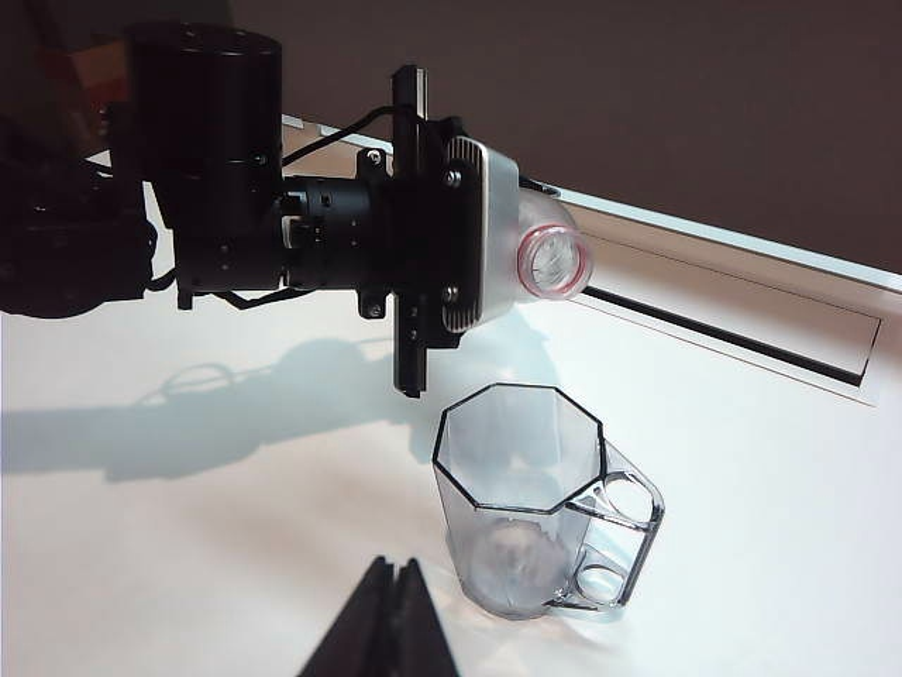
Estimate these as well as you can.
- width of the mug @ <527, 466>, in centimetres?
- Approx. 9.4 cm
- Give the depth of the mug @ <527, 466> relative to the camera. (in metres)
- Approx. 0.356 m
